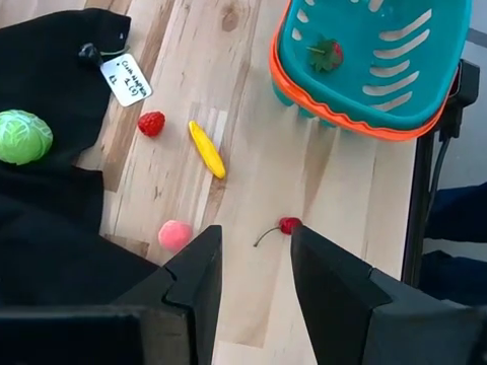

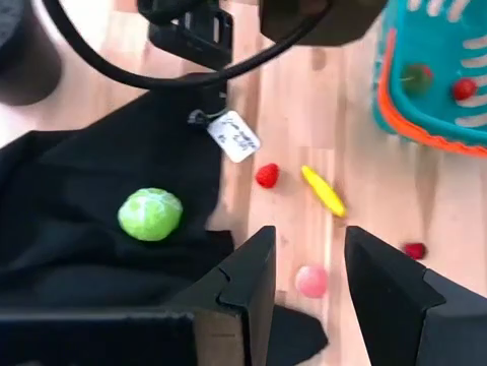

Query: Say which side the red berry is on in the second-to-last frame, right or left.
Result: Left
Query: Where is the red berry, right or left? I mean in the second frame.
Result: Right
